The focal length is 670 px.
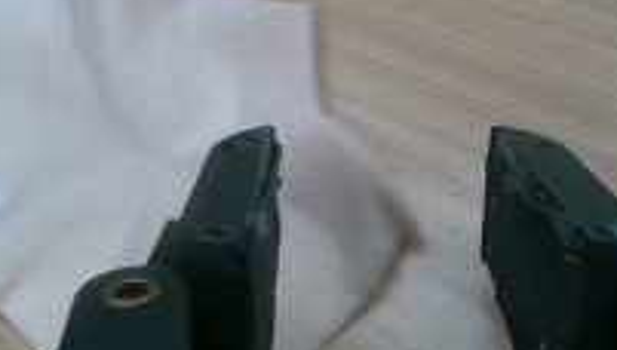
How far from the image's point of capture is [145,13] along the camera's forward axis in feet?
0.57

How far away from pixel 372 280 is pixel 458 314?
0.055ft

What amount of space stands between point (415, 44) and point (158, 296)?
9.7 cm

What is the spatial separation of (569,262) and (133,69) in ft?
0.40

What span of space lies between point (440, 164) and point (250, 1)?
67 millimetres

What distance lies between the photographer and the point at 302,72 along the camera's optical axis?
152 millimetres

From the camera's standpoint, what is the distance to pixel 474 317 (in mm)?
118

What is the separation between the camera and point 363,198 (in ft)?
0.44

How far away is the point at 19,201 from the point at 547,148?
11.8cm

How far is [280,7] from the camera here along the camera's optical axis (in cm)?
16.2

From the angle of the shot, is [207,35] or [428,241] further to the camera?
[207,35]

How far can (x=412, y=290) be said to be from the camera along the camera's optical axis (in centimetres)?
12.3

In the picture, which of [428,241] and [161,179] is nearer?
[428,241]

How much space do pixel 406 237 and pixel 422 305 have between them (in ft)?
0.04

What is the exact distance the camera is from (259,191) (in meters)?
0.08

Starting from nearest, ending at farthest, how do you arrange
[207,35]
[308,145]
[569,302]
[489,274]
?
[569,302] < [489,274] < [308,145] < [207,35]

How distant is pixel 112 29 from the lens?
17.3cm

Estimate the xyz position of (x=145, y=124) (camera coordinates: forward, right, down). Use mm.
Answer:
(156, -37, -12)

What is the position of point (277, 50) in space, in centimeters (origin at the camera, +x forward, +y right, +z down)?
(15.7, -0.7, -2.9)

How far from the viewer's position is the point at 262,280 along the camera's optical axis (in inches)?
3.18

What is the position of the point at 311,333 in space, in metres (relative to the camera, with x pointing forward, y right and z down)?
(0.124, 0.001, 0.029)

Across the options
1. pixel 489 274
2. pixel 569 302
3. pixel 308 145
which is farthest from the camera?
pixel 308 145

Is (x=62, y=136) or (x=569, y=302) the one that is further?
(x=62, y=136)
